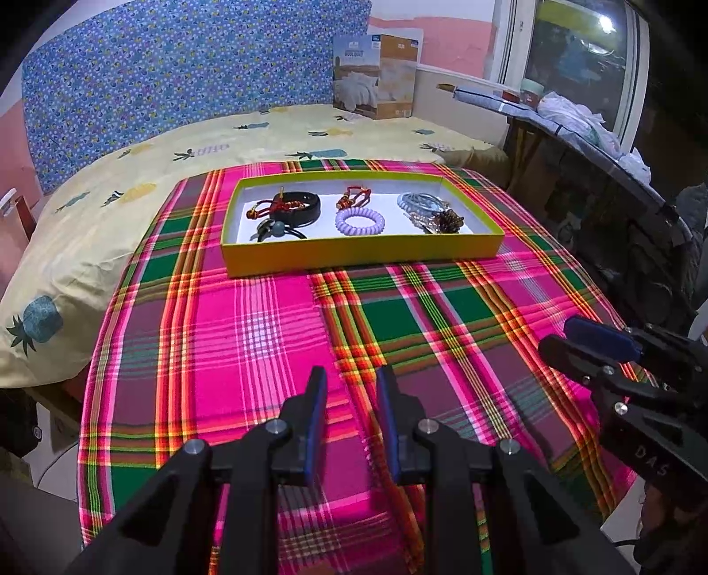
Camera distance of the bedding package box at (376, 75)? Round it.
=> Looks like 101 cm.
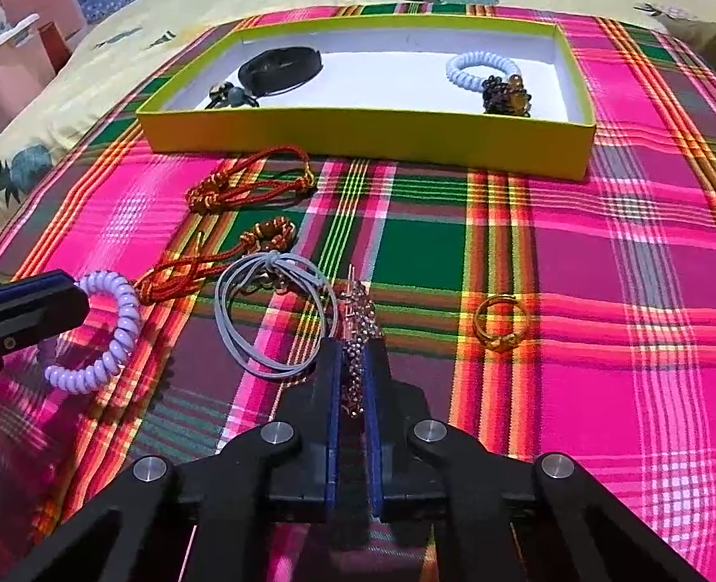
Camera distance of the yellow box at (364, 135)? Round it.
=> Looks like 20 cm.
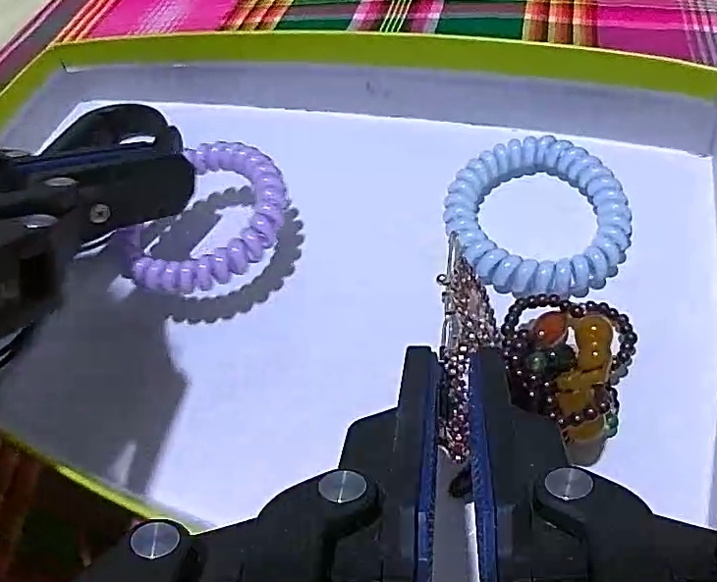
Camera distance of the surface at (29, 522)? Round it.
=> Looks like 15 cm.
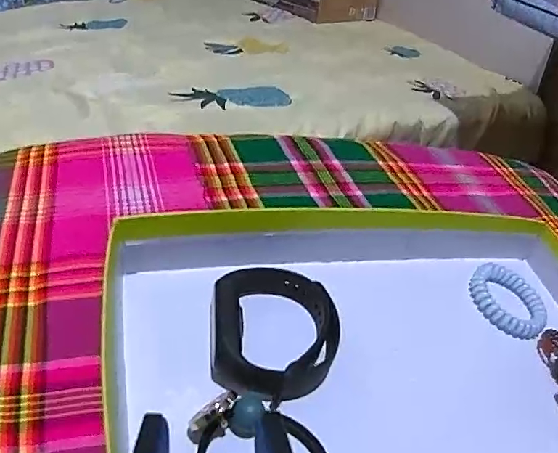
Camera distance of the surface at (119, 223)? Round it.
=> Looks like 19 cm.
